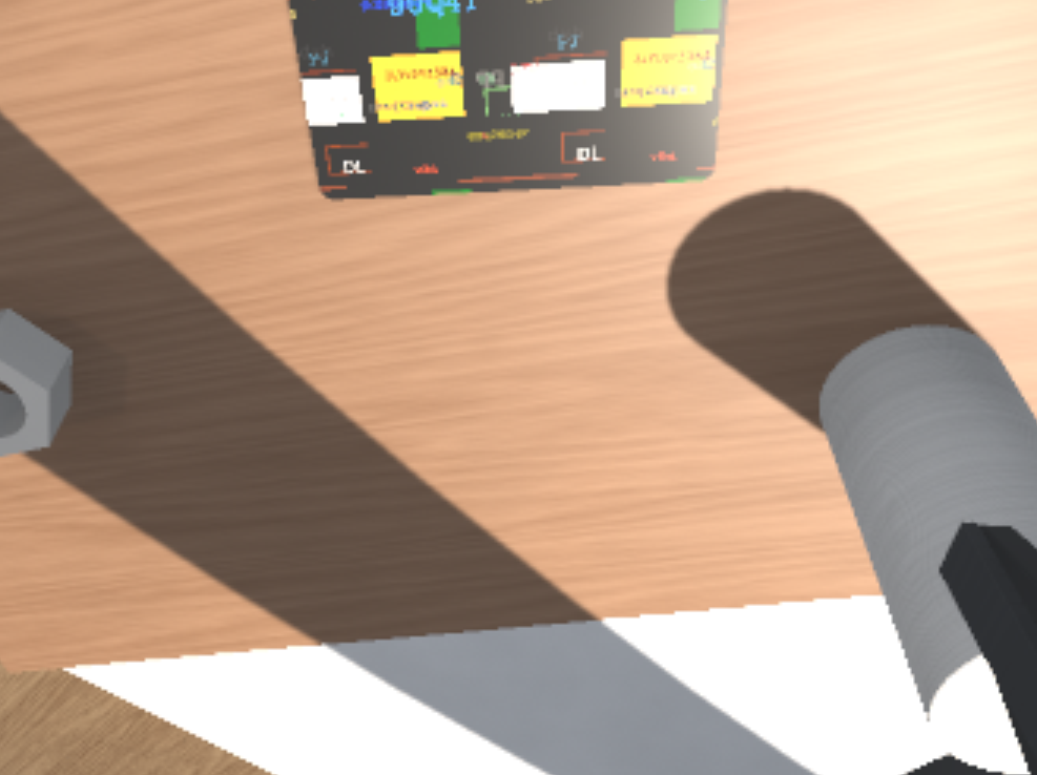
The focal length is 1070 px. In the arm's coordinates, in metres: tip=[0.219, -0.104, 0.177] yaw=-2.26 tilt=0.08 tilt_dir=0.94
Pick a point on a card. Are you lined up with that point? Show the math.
Card: at (515, 61)
Going straight down, the gripper lands at: (453, 14)
Error right in the image ~ 0.013 m
Error up in the image ~ -0.009 m
Image right, in the arm's axes = (cos(yaw), sin(yaw)) = (cos(-2.26), sin(-2.26)) = (-0.636, -0.772)
Image up, in the arm's axes = (-sin(yaw), cos(yaw)) = (0.772, -0.636)
Move = error right * image right + error up * image up = 0.013 * (-0.636, -0.772) + (-0.009) * (0.772, -0.636) = (-0.015, -0.004) m
New position = tip + move = (0.219, -0.104) + (-0.015, -0.004) = (0.204, -0.108) m
Distance to move = sqrt((-0.015)**2 + (-0.004)**2) = 0.016 m
Lined up (within 0.02 m)? 0.016 < 0.02, so yes
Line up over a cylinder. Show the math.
Cylinder: at (937, 470)
Going straight down, the gripper lands at: (453, 14)
Error right in the image ~ 0.103 m
Error up in the image ~ -0.071 m
Image right, in the arm's axes = (cos(yaw), sin(yaw)) = (cos(-2.26), sin(-2.26)) = (-0.636, -0.772)
Image up, in the arm's axes = (-sin(yaw), cos(yaw)) = (0.772, -0.636)
Move = error right * image right + error up * image up = 0.103 * (-0.636, -0.772) + (-0.071) * (0.772, -0.636) = (-0.120, -0.034) m
New position = tip + move = (0.219, -0.104) + (-0.120, -0.034) = (0.099, -0.138) m
Distance to move = sqrt((-0.120)**2 + (-0.034)**2) = 0.125 m
Already lined up (within 0.02 m)? 0.125 >= 0.02, so no
